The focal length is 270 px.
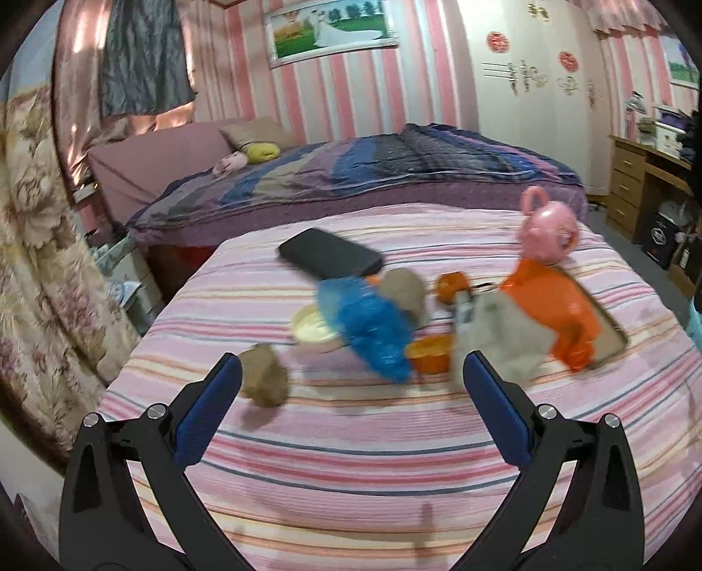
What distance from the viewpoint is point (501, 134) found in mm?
1744

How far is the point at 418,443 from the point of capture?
0.152 m

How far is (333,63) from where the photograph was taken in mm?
2077

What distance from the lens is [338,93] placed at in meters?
2.265

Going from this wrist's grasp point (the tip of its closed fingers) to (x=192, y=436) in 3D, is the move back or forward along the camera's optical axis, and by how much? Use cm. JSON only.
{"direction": "back", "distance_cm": 6.9}

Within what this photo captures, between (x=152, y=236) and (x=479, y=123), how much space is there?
235.0 centimetres

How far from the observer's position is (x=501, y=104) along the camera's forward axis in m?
1.600

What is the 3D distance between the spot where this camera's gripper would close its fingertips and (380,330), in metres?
0.075

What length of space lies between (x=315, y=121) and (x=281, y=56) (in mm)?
869

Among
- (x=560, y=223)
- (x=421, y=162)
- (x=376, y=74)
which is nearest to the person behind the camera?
(x=560, y=223)

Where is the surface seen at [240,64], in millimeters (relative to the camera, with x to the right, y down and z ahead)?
(-1207, -2350, 2091)

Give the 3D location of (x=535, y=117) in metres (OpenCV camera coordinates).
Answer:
(1.556, -1.360, 1.583)

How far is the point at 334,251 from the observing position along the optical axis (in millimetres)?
360

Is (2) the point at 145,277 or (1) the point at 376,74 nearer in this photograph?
(2) the point at 145,277

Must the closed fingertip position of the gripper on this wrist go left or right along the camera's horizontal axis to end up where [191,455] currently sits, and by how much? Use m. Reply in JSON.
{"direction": "left", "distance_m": 0.047}

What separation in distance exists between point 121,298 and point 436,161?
1.026 meters

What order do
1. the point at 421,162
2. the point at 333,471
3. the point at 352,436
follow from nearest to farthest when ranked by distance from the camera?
the point at 333,471 → the point at 352,436 → the point at 421,162

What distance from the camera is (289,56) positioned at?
2.038m

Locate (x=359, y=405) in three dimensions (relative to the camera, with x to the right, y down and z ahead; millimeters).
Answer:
(6, 93, 187)

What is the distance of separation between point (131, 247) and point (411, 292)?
1.378 metres

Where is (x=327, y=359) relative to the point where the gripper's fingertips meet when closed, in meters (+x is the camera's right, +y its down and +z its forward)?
(-0.021, 0.035, 0.100)

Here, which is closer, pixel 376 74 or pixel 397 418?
pixel 397 418

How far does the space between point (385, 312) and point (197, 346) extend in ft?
0.683

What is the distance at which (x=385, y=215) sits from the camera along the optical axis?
436mm

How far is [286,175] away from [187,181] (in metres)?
0.849

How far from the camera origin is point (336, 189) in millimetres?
854

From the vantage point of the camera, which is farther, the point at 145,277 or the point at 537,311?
the point at 145,277
